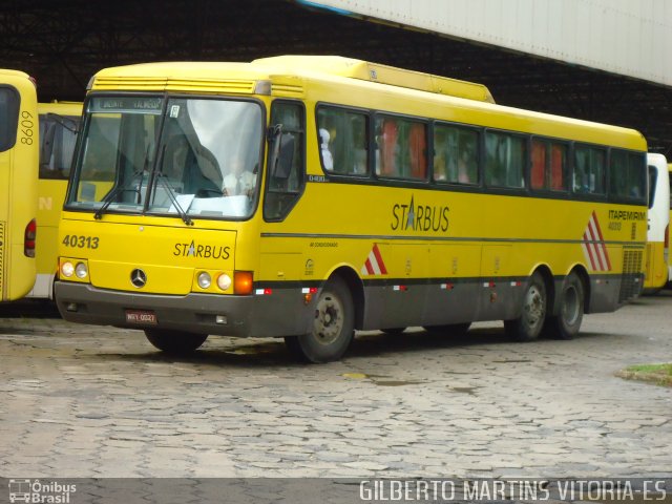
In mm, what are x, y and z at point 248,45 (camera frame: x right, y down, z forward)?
(-2418, -5691, 40844)

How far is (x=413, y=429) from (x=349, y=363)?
4862mm

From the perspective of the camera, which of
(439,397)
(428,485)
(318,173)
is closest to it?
(428,485)

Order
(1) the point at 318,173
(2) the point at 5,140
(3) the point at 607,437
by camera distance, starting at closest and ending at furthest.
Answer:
(3) the point at 607,437
(1) the point at 318,173
(2) the point at 5,140

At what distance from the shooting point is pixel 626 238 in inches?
870

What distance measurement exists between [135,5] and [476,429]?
28275mm

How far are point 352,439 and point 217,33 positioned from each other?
101 ft

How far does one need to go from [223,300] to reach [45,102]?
33.7 ft

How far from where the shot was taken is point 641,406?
1212cm

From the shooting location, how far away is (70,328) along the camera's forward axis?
19.5m

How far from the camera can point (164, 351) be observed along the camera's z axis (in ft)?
51.5

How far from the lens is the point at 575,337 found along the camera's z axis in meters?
21.0

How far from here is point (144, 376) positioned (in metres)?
13.0

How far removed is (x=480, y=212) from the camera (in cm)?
1805

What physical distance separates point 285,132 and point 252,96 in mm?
502

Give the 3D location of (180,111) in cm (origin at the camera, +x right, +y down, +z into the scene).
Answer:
(-149, -134, 1416)

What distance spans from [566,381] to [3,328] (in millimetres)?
8114

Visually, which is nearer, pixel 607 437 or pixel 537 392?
pixel 607 437

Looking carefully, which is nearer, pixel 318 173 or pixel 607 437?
pixel 607 437

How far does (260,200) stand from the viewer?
45.3 feet

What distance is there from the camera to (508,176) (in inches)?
741

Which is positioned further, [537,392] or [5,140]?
[5,140]

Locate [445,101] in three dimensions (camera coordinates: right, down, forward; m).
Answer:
(1.29, -1.78, 17.47)
